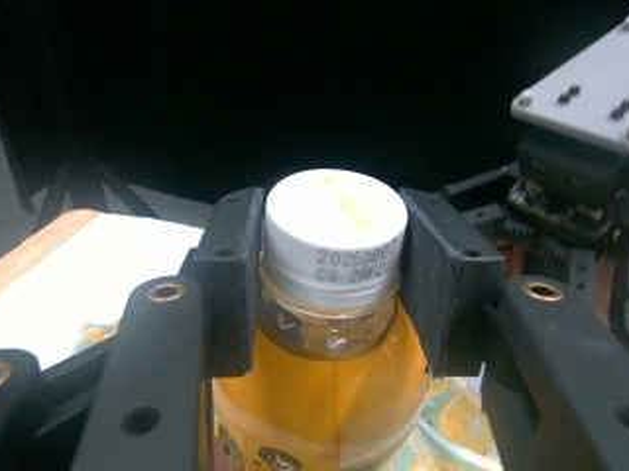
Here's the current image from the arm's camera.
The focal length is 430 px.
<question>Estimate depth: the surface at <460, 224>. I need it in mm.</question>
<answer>About 92 mm.</answer>
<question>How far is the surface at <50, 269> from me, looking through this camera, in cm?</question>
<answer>About 39.5 cm.</answer>
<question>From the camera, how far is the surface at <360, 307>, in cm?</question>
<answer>About 9.7 cm.</answer>
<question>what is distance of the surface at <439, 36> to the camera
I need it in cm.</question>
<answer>About 95.7 cm.</answer>
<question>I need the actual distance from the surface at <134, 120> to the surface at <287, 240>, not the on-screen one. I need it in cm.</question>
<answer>About 142.7 cm.</answer>
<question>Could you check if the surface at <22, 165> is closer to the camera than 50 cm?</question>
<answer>No.</answer>
